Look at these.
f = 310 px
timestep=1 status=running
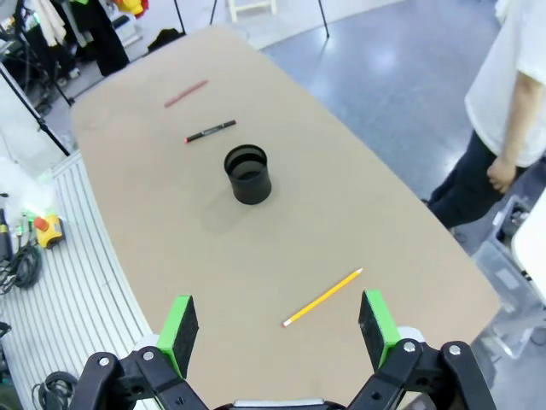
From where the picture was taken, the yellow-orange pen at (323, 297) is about 0.542 m away.
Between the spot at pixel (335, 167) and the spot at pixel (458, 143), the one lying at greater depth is the spot at pixel (458, 143).
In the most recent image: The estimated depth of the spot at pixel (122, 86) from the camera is 0.853 m.
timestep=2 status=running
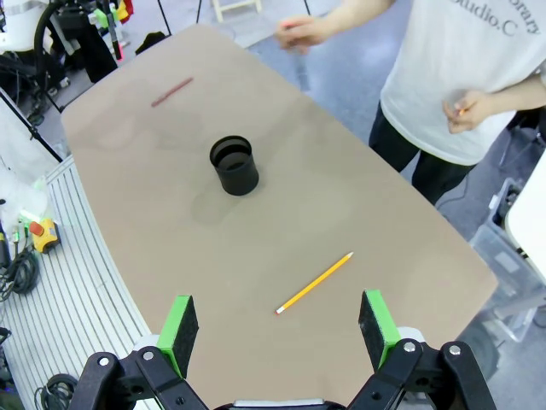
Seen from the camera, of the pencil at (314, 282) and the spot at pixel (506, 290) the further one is the spot at pixel (506, 290).
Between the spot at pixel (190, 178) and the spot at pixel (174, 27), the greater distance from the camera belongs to the spot at pixel (174, 27).
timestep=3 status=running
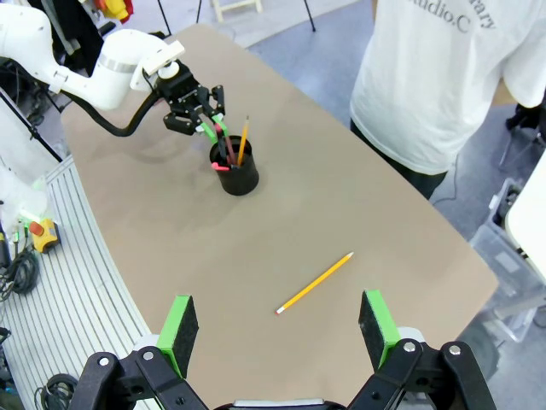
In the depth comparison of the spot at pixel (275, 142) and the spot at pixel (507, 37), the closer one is the spot at pixel (507, 37).
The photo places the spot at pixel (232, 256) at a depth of 0.588 m.
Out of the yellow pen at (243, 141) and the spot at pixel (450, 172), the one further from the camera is the spot at pixel (450, 172).
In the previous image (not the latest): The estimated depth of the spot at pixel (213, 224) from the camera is 0.621 m.
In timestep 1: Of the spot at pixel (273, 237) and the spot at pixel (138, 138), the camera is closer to the spot at pixel (273, 237).
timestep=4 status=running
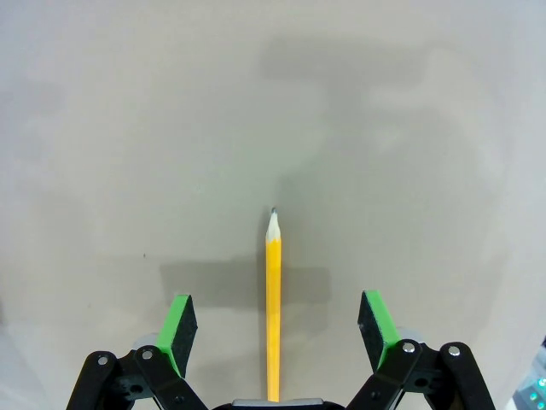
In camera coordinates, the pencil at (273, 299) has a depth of 0.160 m.
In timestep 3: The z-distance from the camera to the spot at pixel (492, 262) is 1.342 m.
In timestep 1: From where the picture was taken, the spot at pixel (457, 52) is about 2.187 m away.
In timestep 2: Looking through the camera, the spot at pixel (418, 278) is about 0.532 m away.
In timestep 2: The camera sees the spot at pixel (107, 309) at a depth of 0.704 m.
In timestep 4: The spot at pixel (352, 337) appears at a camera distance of 0.175 m.
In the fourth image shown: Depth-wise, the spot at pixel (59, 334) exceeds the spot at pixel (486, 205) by 0.023 m.
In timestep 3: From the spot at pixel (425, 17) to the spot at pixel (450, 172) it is 1.429 m.
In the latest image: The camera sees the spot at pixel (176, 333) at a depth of 0.109 m.
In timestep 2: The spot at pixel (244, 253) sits 0.588 m from the camera.
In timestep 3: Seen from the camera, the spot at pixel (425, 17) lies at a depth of 0.433 m.
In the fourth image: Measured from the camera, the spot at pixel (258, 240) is 0.156 m away.
